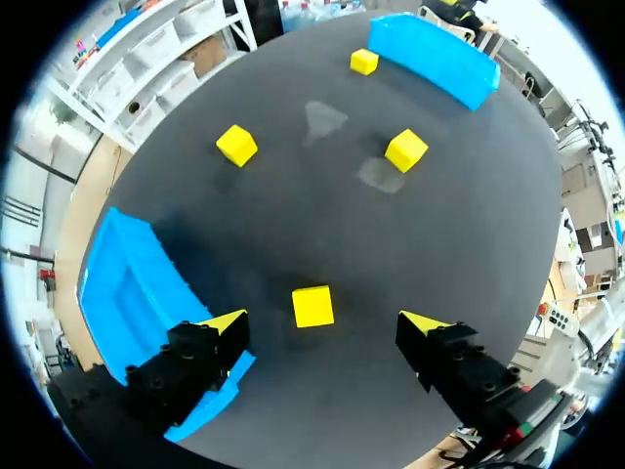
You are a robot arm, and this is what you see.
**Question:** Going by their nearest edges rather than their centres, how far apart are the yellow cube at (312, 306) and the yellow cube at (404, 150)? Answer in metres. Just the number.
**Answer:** 0.141

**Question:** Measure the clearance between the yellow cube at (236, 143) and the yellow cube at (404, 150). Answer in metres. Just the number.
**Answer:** 0.142

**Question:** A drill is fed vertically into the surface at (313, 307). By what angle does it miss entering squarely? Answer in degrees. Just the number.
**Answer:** 1

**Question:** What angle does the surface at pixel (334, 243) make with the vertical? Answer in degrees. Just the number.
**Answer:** 90

